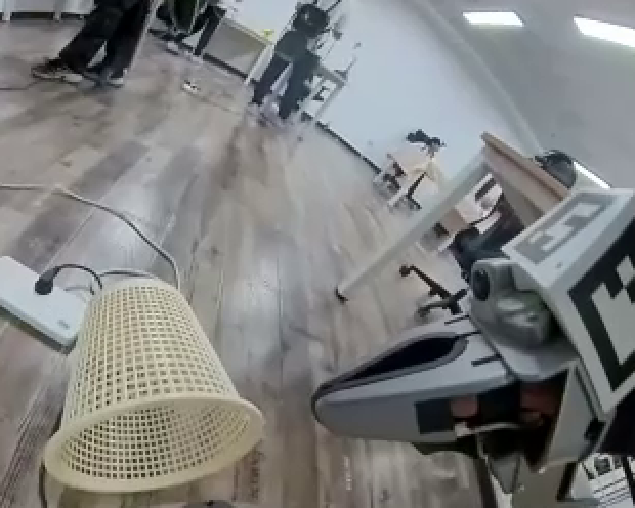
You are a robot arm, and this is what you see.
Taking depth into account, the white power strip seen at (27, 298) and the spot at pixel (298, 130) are 404.7cm apart.
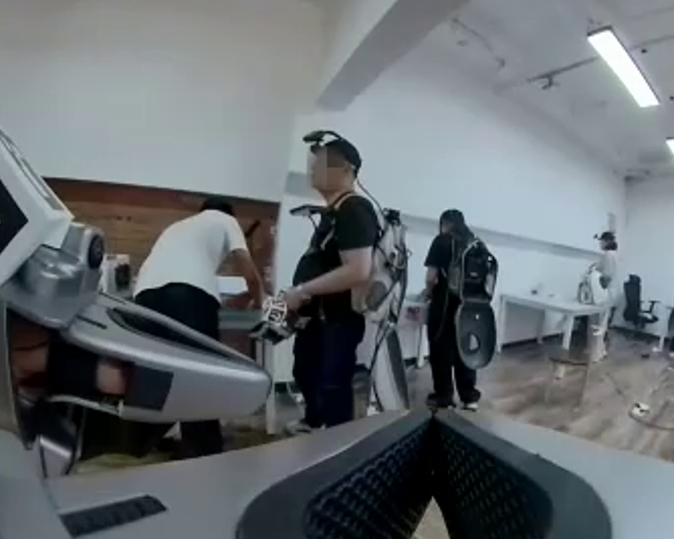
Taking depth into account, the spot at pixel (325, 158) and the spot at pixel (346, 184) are 14.9cm apart.
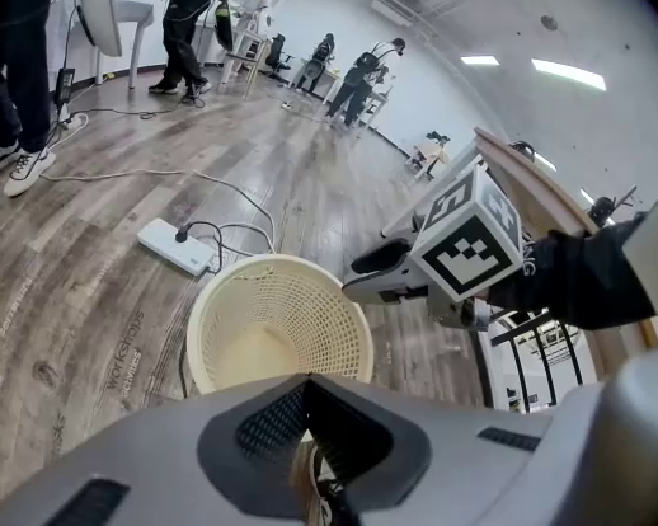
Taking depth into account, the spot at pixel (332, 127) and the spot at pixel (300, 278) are 292.0cm apart.
